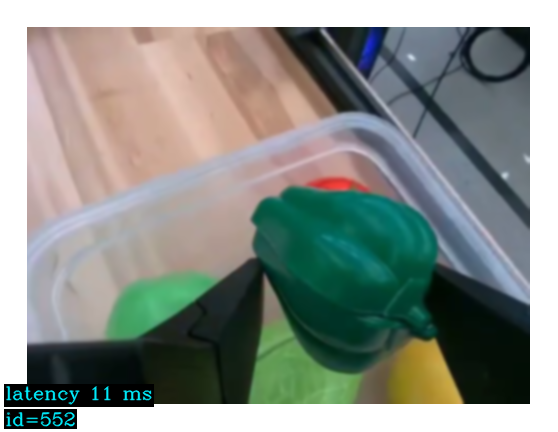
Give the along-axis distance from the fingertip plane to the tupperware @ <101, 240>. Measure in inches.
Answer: 1 in
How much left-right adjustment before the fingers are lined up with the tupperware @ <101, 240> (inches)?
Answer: left by 4 in
